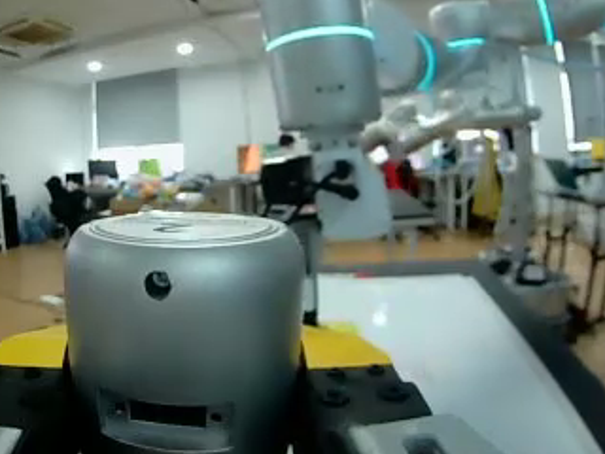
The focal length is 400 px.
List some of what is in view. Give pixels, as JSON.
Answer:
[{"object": "silver inspection probe", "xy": [184, 260]}]

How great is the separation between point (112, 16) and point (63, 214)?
2803mm

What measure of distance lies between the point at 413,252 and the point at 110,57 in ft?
14.776

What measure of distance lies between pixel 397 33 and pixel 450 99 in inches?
55.35

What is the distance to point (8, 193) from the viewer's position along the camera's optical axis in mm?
4250

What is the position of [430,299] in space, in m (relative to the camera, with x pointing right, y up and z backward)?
(0.237, -0.136, -0.701)

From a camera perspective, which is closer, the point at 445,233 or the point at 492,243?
the point at 492,243

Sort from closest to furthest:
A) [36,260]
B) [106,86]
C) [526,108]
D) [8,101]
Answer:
1. [526,108]
2. [36,260]
3. [8,101]
4. [106,86]

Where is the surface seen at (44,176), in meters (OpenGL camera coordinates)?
(-3.704, 0.639, -4.907)

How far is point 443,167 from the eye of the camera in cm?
485.2

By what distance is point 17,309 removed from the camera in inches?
92.94

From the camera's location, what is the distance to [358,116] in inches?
12.41

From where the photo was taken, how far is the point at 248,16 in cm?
373.6

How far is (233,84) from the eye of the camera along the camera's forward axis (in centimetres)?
522.0

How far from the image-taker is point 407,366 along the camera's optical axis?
19.01 inches

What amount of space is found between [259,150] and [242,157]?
0.244 m

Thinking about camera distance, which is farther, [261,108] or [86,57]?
[261,108]

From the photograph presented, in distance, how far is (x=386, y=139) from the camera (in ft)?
5.924
